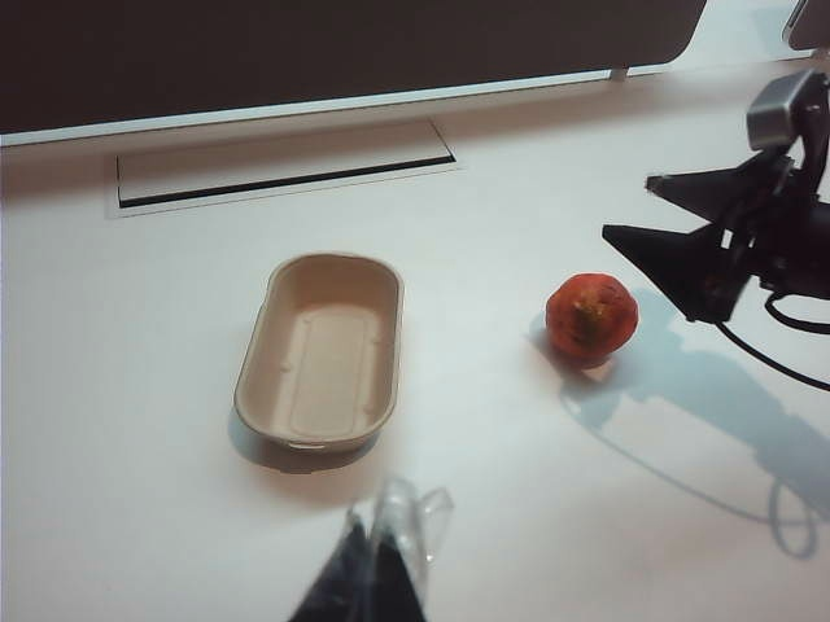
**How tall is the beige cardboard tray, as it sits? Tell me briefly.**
As it sits, the beige cardboard tray is 2.0 inches tall.

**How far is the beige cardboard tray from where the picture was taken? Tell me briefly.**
The beige cardboard tray has a depth from the camera of 19.2 inches.

